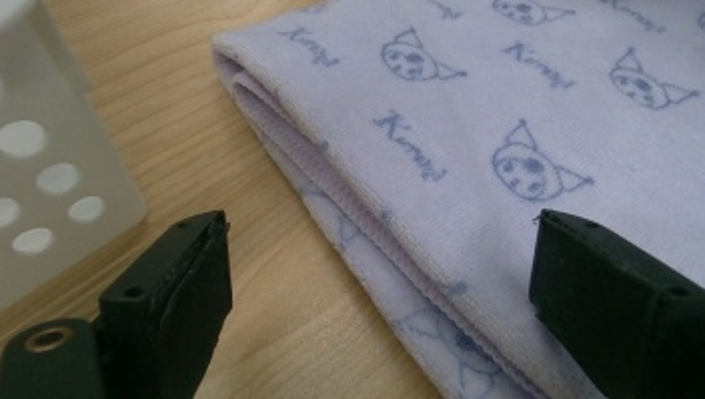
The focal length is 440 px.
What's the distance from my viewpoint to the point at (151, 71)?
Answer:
7.1 inches
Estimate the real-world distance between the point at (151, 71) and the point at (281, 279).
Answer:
4.3 inches
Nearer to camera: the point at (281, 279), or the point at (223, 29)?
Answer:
the point at (281, 279)
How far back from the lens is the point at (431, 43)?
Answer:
6.1 inches
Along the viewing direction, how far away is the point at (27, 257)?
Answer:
4.5 inches
